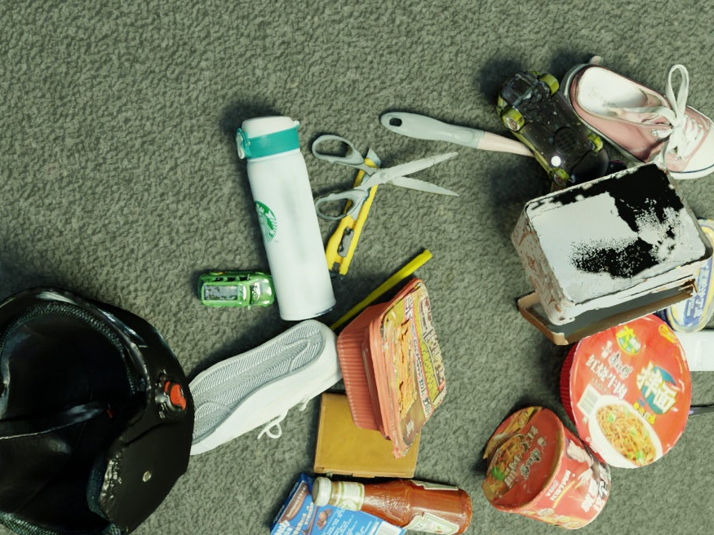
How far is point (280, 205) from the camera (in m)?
0.799
